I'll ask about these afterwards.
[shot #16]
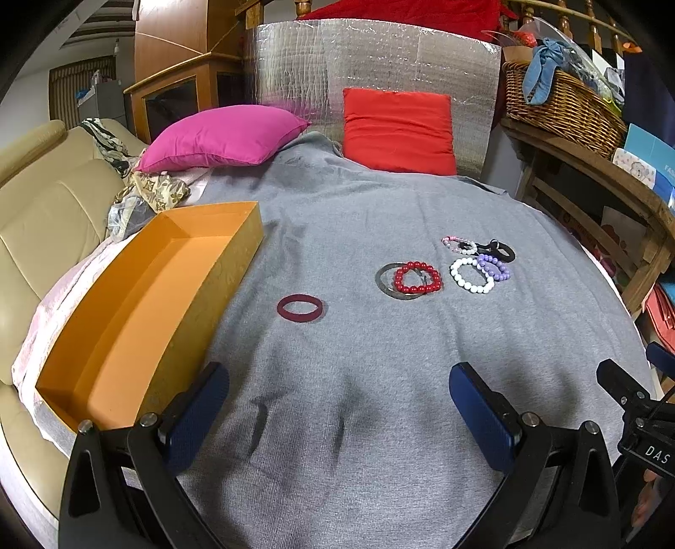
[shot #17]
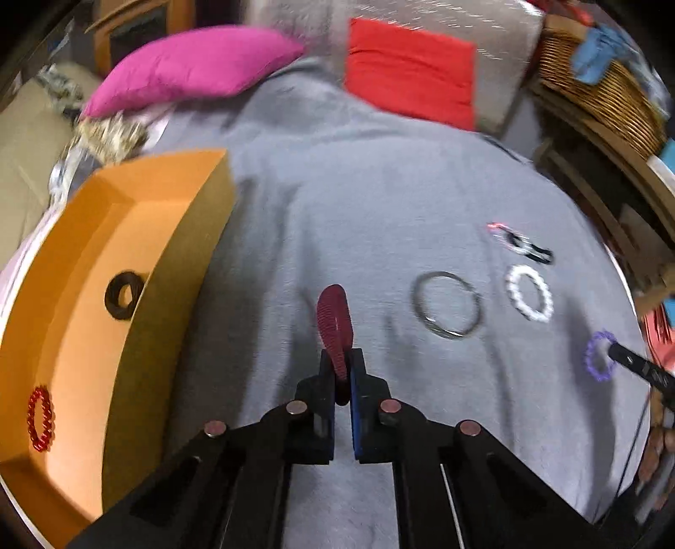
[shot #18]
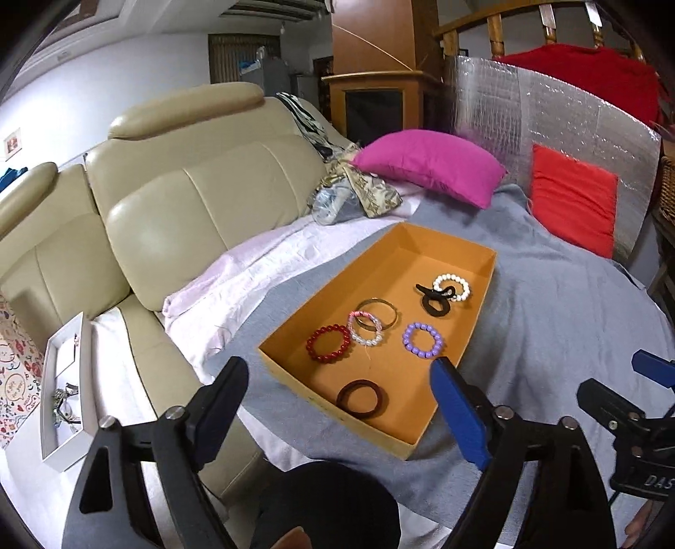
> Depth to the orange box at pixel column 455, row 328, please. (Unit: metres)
The camera is 0.345m from the orange box at pixel column 455, row 328.
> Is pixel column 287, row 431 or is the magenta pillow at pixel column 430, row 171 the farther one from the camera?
The magenta pillow at pixel column 430, row 171, I'd say.
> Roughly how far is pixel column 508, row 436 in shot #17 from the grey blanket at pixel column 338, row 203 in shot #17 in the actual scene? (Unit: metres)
They're about 0.263m apart.
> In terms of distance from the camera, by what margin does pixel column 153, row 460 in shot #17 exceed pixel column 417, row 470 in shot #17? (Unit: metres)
0.053m.
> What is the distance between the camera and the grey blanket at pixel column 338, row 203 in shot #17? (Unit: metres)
Somewhere near 0.256m.
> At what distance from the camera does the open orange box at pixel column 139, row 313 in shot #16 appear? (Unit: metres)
Roughly 0.275m from the viewpoint.
